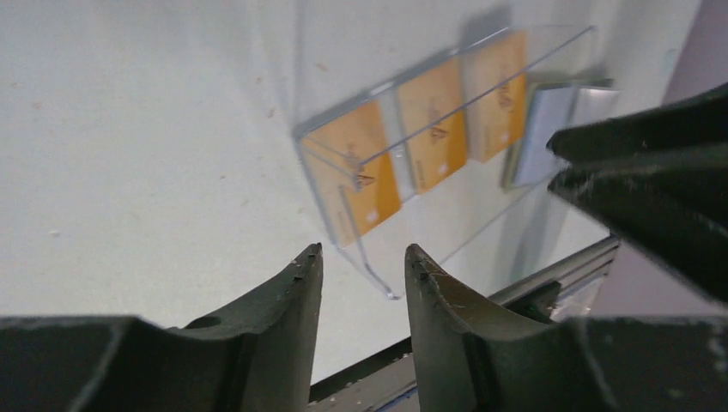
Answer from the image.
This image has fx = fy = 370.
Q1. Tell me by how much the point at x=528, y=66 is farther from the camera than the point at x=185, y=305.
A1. 10.5 cm.

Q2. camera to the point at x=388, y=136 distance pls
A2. 24.8 cm.

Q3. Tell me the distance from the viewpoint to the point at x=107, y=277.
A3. 17.6 cm.

